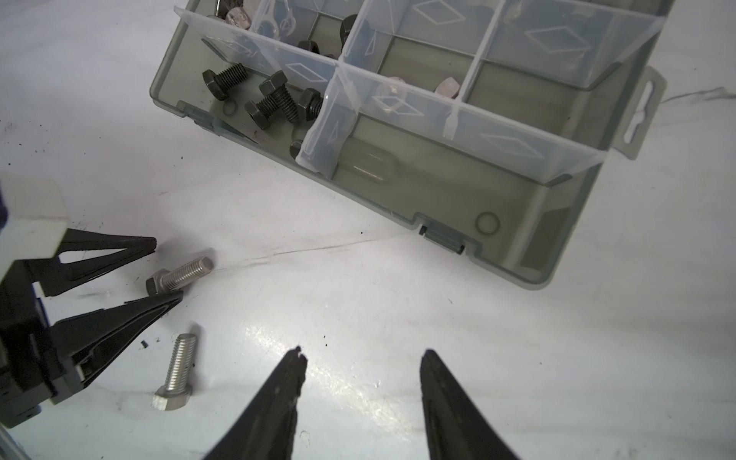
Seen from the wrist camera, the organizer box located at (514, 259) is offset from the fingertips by 10.4 cm to the right.
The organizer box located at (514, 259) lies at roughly 16.9 cm from the camera.
